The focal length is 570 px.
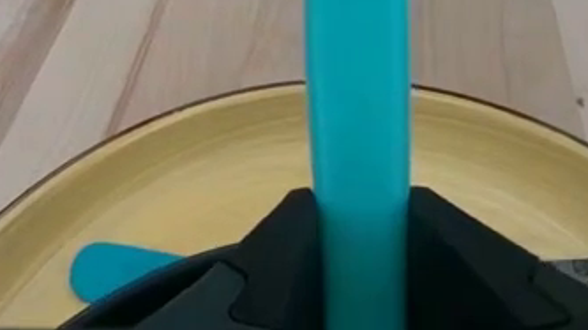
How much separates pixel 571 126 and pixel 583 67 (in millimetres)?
33

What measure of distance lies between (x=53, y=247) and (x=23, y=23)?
0.419 feet

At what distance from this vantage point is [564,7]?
25.7 centimetres

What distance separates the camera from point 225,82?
0.244 metres

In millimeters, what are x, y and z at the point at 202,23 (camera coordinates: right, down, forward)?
(-43, -66, 264)

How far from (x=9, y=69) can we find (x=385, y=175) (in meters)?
0.221

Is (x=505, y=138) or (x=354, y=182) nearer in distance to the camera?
(x=354, y=182)

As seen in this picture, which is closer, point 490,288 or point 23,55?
point 490,288

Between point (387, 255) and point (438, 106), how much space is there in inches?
4.73

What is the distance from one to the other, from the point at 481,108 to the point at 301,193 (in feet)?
0.383

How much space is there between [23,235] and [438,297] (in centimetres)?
15.3

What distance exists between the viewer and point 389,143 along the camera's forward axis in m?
0.088

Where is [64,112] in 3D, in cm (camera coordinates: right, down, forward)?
(-9.5, -2.2, 23.9)

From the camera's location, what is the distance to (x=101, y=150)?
20.2cm

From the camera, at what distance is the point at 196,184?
0.692 feet

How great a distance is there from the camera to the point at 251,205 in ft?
0.679

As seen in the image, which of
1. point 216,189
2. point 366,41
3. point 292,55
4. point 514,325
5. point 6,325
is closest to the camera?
point 514,325

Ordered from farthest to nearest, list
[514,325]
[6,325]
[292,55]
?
[292,55]
[6,325]
[514,325]

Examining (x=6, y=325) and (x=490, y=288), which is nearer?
(x=490, y=288)

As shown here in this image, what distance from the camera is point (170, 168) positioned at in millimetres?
210

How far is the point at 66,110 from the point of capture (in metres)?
0.239

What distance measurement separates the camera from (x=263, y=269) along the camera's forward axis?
0.073m

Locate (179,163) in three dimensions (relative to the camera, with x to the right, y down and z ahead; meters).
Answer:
(-0.042, -0.001, 0.210)
